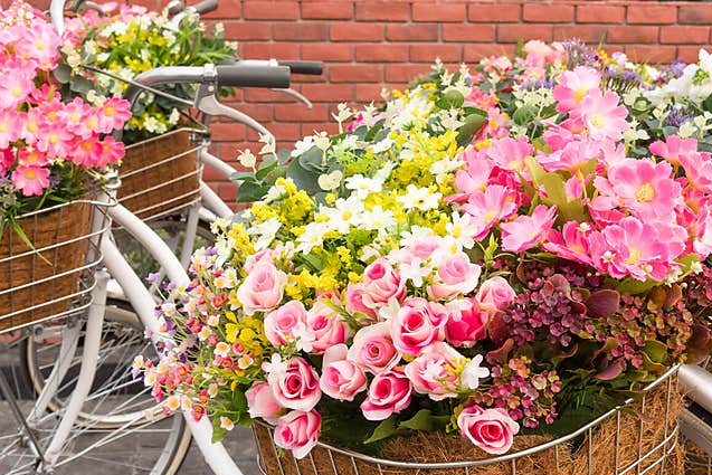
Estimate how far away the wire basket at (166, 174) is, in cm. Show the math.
Edges: (162, 134), (162, 217)
Real size ≈ 26.5 cm
Size in the image = 217 - 134 = 83 px
Focal length ≈ 950 px
Distance from the camera = focal length · real size / size in the image = 950 · 26.5 / 83 = 303.3 cm
